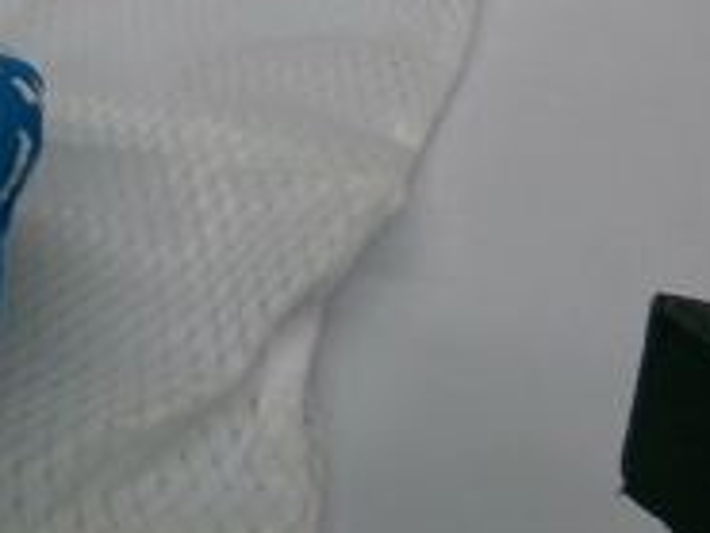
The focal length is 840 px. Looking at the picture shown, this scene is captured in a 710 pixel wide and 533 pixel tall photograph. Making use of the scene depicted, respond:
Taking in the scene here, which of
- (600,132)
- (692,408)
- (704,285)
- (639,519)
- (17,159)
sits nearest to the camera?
(692,408)

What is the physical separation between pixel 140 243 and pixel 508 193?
10.6 centimetres

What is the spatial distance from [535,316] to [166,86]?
12.7 cm

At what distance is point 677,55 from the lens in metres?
0.31

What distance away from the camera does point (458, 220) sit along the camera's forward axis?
0.24 metres

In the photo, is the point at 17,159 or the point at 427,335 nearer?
the point at 17,159

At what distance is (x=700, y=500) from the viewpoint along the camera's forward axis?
0.302ft

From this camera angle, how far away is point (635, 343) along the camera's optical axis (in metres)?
0.22

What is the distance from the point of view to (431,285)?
0.22m

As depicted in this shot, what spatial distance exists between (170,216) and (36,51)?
90 mm

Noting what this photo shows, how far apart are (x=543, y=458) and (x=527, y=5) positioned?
19.3 centimetres

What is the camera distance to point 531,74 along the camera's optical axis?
293 millimetres

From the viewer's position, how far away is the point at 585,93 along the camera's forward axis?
0.951 feet

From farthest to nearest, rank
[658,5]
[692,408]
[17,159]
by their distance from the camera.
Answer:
[658,5] > [17,159] > [692,408]

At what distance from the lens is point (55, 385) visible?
176 millimetres

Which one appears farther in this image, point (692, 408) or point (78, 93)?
point (78, 93)

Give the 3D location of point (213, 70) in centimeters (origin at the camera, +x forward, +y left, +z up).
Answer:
(26.2, 4.5, 6.2)

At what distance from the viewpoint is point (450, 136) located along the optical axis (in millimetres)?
265

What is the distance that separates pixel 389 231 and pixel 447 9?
0.388 feet

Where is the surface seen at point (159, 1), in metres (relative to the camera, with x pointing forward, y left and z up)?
(0.291, 0.070, 0.095)

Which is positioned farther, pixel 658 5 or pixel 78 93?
pixel 658 5

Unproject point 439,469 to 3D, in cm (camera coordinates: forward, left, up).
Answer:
(18.4, -1.7, -4.3)

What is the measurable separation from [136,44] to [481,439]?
0.557 feet
